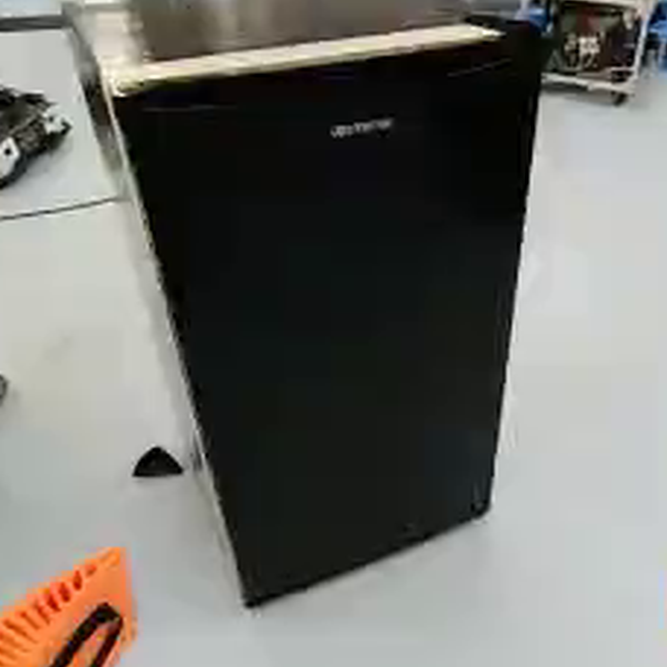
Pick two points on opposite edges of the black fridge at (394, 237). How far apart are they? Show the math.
Real size ≈ 45.8 cm
Edges: (161, 307), (526, 199)
Size in the image = √((526 - 161)² + (307 - 199)²) = 381 px
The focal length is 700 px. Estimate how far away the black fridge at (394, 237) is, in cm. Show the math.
Distance = focal length · real size / size in the image = 700 · 45.8 / 381 = 84.1 cm
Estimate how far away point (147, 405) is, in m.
1.524
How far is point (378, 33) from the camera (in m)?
0.756
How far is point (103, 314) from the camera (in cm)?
179.2
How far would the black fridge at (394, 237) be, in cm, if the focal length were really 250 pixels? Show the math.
Distance = focal length · real size / size in the image = 250 · 45.8 / 381 = 30.1 cm
